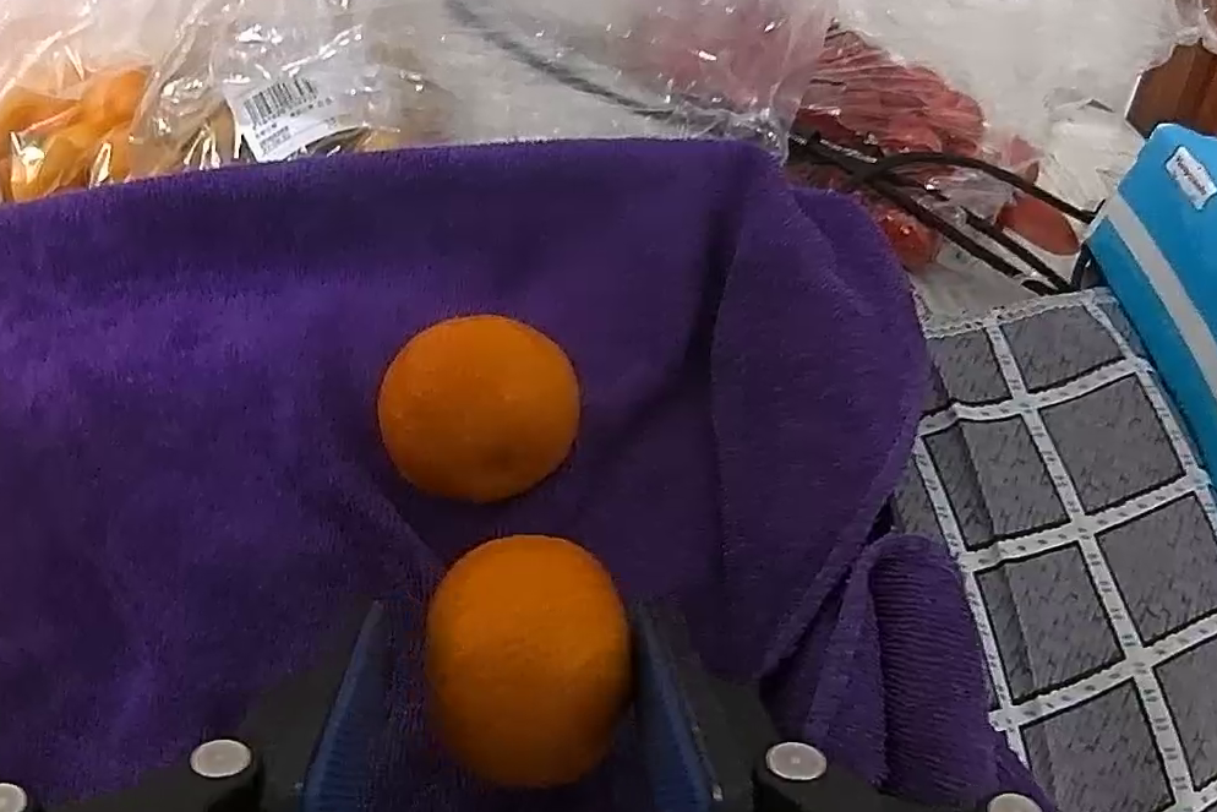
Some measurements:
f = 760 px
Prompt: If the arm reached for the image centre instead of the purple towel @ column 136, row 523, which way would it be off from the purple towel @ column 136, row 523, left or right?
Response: right

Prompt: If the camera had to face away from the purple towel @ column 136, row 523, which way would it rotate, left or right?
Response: right

